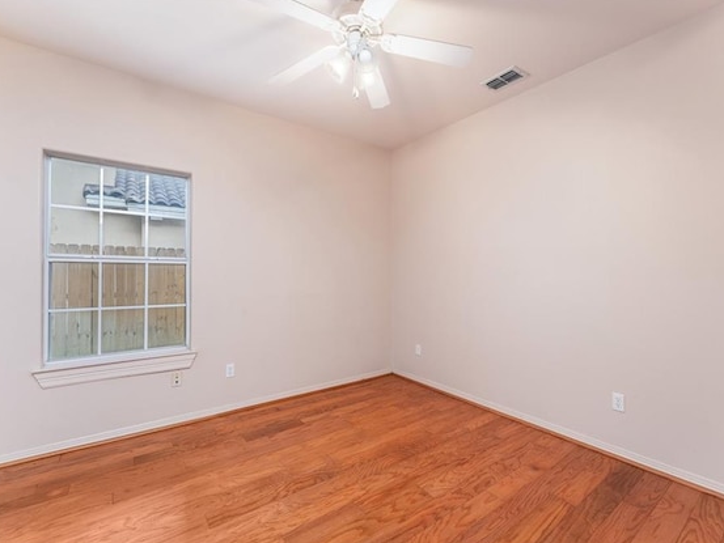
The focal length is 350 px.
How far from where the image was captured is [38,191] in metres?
2.45

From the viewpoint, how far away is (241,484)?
2086mm

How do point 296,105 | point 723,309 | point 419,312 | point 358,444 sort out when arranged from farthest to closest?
point 419,312
point 296,105
point 358,444
point 723,309

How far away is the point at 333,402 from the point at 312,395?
0.94ft

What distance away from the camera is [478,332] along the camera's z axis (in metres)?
3.21

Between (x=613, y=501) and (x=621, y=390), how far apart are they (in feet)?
2.39

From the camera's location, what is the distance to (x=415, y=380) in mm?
3867

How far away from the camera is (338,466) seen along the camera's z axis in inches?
88.1

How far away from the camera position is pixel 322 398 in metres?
3.42

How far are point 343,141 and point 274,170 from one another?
35.2 inches

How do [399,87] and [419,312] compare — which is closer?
[399,87]

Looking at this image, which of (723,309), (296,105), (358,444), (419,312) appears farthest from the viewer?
(419,312)

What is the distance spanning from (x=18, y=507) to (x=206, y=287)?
1.62 m

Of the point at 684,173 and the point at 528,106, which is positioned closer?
the point at 684,173

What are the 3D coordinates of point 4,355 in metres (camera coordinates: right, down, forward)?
(-2.23, 0.53, 2.36)

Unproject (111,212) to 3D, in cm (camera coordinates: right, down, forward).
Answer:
(-188, -44, 279)

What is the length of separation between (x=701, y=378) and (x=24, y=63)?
4593 millimetres

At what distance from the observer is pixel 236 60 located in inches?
99.0

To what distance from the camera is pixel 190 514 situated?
1.84 meters

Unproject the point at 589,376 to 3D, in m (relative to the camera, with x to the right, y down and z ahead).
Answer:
(1.63, 0.75, 2.41)

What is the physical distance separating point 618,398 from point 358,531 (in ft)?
6.14

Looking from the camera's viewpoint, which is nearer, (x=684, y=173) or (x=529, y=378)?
(x=684, y=173)

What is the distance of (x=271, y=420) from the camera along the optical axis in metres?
2.95
